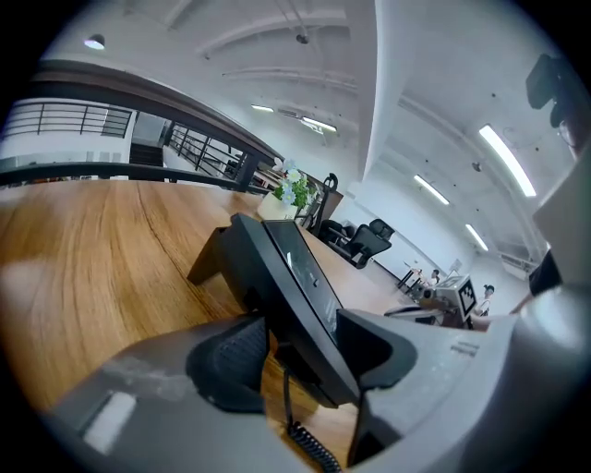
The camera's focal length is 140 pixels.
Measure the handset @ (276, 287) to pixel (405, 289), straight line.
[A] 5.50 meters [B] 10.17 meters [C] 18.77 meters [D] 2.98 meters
[A] 5.50 meters

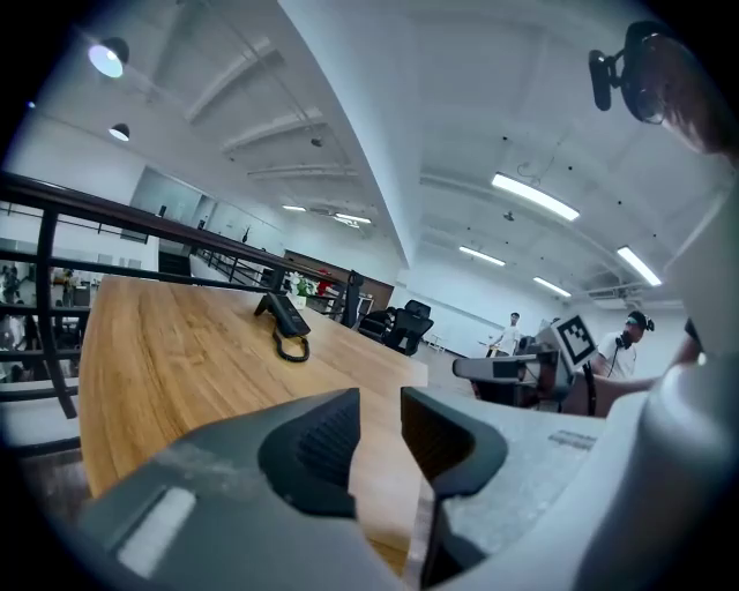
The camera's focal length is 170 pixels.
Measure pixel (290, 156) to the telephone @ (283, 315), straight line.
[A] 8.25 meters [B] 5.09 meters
[B] 5.09 meters

